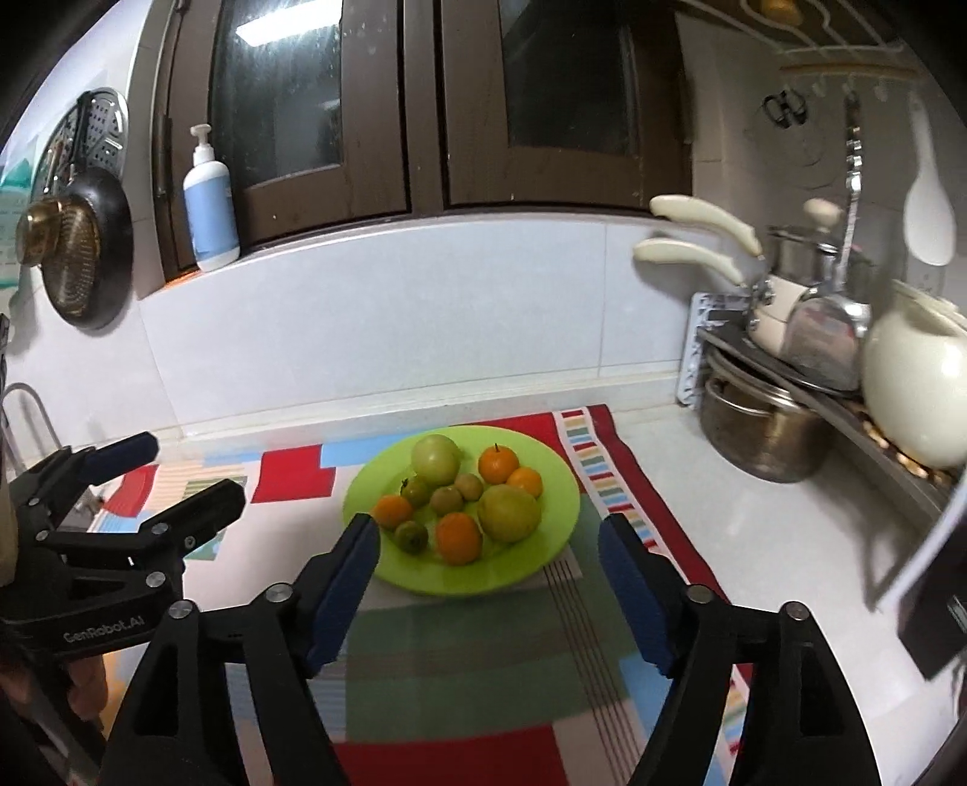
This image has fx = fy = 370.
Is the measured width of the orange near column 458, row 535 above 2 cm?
yes

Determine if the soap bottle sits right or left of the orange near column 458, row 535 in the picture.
left

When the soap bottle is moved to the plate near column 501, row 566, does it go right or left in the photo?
right

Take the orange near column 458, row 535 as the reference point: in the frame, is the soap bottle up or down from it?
up

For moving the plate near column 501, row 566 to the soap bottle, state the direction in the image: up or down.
up

